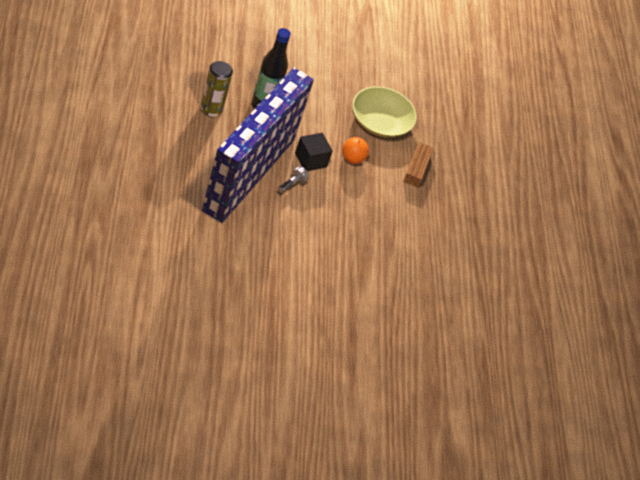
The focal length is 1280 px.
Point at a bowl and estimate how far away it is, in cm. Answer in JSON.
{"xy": [384, 112], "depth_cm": 304.8}
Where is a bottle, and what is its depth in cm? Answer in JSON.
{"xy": [272, 67], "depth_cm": 284.8}
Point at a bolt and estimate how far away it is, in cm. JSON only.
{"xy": [296, 178], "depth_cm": 282.6}
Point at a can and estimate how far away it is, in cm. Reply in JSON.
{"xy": [216, 88], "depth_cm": 283.9}
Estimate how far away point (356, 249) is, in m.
2.777
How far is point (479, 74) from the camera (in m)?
3.216
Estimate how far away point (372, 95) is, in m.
3.050
